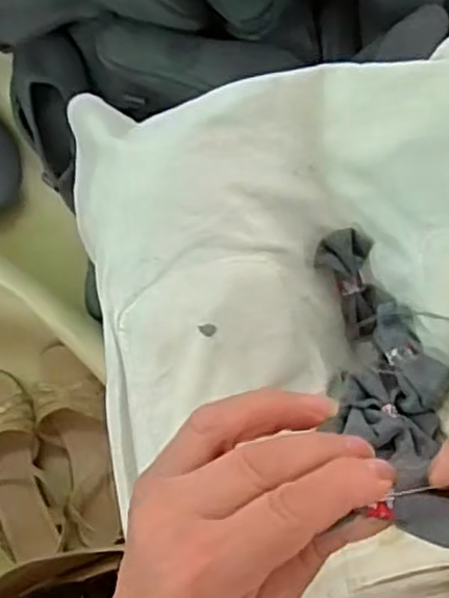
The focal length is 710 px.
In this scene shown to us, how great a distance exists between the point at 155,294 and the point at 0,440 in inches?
19.45

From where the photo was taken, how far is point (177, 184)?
437 mm

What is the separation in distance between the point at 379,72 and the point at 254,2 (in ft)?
0.994

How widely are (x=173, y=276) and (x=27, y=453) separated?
506 millimetres

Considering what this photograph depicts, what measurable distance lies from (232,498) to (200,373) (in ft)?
0.593

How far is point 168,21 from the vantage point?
0.757 metres

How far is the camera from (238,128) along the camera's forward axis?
0.462 meters

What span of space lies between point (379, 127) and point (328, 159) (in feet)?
0.152

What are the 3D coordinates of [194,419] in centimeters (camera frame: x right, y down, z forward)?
(-1.0, 4.5, 26.1)

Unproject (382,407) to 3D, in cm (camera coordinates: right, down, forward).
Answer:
(10.0, 6.9, 43.5)

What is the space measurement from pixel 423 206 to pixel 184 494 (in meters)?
0.264

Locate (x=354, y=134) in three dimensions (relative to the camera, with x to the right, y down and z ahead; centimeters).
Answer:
(8.5, -10.4, 45.9)

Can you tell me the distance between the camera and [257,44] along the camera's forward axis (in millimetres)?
775

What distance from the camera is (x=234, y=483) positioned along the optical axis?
24.5 cm

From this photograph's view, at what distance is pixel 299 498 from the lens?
0.238 meters

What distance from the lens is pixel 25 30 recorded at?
0.820 m

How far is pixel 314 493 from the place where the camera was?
239 mm

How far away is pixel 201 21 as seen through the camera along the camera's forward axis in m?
0.762
